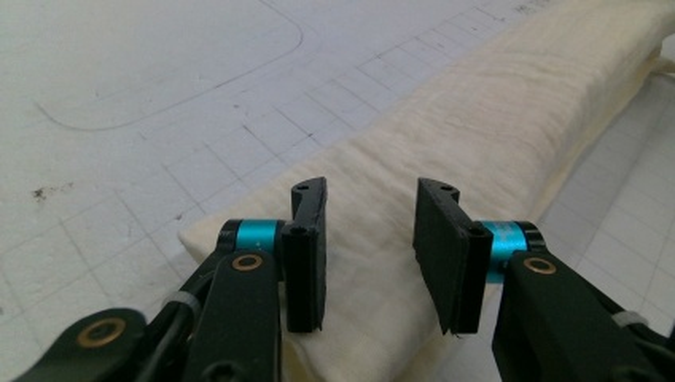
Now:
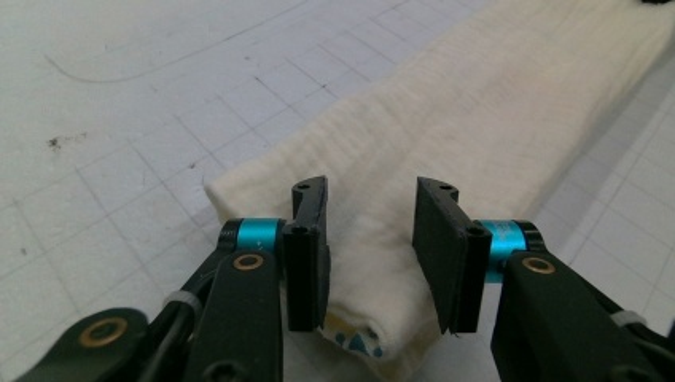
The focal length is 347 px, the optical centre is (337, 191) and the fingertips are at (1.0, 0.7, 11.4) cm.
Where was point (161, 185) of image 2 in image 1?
[147, 238]
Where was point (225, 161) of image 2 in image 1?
[211, 212]
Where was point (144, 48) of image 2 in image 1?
[134, 96]
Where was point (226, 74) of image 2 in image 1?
[215, 122]
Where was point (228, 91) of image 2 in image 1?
[216, 140]
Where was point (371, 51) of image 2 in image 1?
[356, 99]
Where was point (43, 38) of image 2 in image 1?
[34, 85]
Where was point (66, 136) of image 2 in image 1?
[51, 186]
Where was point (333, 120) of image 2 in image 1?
[318, 162]
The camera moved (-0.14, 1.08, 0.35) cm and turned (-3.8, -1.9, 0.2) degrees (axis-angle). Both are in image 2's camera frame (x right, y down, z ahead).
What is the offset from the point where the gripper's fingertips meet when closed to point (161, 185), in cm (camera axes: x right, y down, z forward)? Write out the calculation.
Match in image 1: (147, 238)
Lens distortion: small
With the camera's turn undone = (147, 238) rotated by (3.8, 1.9, -0.2) degrees = (163, 215)
Disparity in y = 215 - 185 = 30 px
Pixels from centre = 215 - 191 = 24 px
Depth = (focal length × move down - pixels from centre × move ahead) / disparity = (347 × 1.08 - 24 × 0.35) / 30 = (374.76 - 8.4) / 30 = 366.36 / 30 = 12.2 cm
Right of the camera = (x - centre x) × depth / focal length = (161 - 337) × 12.2 / 347 = -6.2 cm
Down from the camera = (y - centre y) × depth / focal length = (185 - 191) × 12.2 / 347 = -0.2 cm
From the fingertips = (right, down, depth) - fingertips = (-6.2, -0.2, 12.2) - (1.0, 0.7, 11.4) = (-7.2, -0.9, 0.8) cm
Between the fingers? no
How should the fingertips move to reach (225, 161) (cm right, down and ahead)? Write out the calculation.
Match in image 1: (211, 212)
Lens distortion: small
With the camera's turn undone = (211, 212) rotated by (3.8, 1.9, -0.2) degrees = (224, 189)
Disparity in y = 189 - 161 = 28 px
Pixels from centre = 189 - 191 = -2 px
Depth = (focal length × move down - pixels from centre × move ahead) / disparity = (347 × 1.08 - (-2) × 0.35) / 28 = (374.76 - (-0.7)) / 28 = 375.46 / 28 = 13.4 cm
Right of the camera = (x - centre x) × depth / focal length = (225 - 337) × 13.4 / 347 = -4.3 cm
Down from the camera = (y - centre y) × depth / focal length = (161 - 191) × 13.4 / 347 = -1.2 cm
From the fingertips = (right, down, depth) - fingertips = (-4.3, -1.2, 13.4) - (1.0, 0.7, 11.4) = (-5.3, -1.9, 2.0) cm
Between the fingers? no
